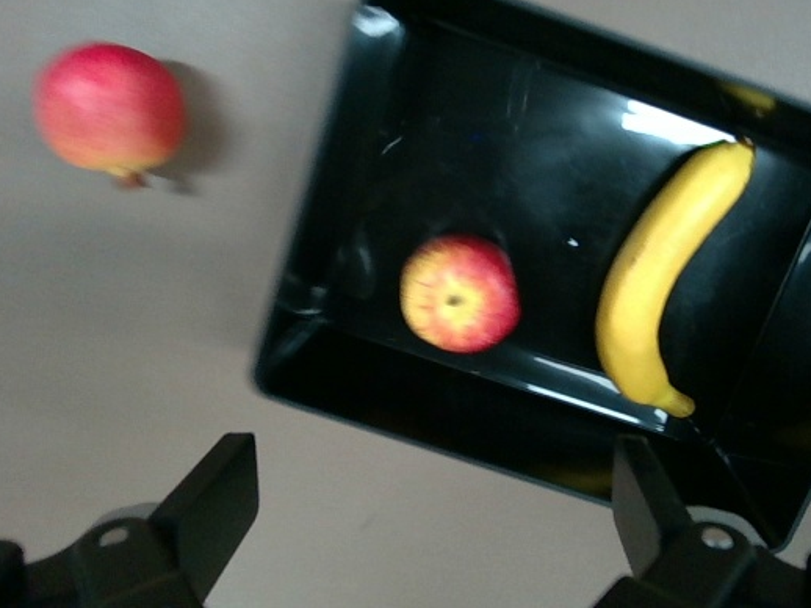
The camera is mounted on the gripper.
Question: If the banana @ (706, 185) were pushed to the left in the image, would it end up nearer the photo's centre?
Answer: Yes.

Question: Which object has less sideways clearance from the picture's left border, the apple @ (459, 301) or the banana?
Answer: The apple.

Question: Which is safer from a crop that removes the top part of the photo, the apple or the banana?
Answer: The apple.

